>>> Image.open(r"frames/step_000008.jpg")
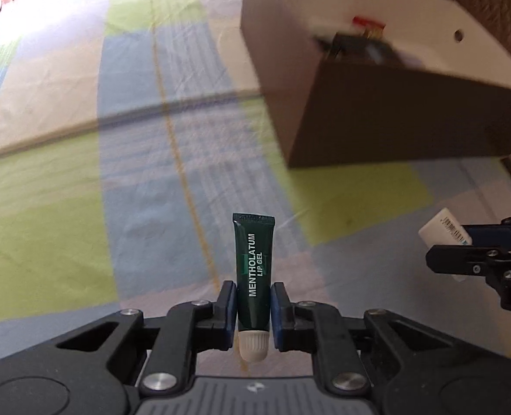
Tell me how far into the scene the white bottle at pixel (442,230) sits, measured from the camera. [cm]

around 19.5 centimetres

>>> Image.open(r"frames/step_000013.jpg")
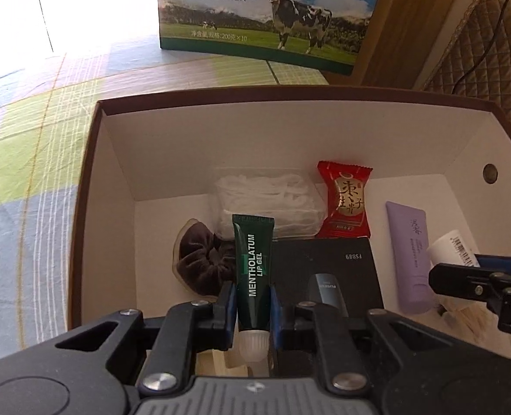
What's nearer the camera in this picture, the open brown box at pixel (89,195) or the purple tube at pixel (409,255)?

the open brown box

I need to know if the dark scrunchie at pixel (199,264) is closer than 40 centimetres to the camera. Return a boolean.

true

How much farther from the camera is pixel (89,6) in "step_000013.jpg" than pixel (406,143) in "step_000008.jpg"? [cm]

84.1 centimetres

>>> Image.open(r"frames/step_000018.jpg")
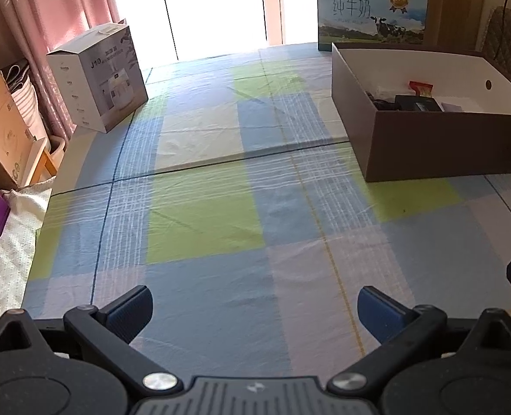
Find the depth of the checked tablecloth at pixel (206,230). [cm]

around 40.1 centimetres

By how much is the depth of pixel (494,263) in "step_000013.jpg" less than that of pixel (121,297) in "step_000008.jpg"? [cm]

4.6 centimetres

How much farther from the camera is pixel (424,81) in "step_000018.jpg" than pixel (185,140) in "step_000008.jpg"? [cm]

26.4 centimetres

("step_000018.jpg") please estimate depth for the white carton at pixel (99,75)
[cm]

around 50.9 centimetres

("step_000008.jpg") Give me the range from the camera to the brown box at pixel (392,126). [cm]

around 24.5 centimetres

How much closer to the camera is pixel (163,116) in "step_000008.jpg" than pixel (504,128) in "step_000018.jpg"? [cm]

5.4 centimetres

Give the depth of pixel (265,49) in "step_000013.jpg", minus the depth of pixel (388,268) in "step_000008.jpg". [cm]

15.0 centimetres

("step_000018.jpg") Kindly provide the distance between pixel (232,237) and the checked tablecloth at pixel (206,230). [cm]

around 3.8 centimetres

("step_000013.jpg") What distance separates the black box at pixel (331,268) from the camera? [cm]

around 21.0 centimetres

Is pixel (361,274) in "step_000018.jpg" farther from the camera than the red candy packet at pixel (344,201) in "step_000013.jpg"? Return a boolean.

true

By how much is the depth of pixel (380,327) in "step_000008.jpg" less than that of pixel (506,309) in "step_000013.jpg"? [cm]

2.4 centimetres

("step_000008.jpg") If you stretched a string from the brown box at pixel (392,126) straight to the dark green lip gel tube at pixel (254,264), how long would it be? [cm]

around 18.3 centimetres

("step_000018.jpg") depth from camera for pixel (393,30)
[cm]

around 64.8 centimetres

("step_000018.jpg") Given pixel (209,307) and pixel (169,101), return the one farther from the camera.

pixel (169,101)

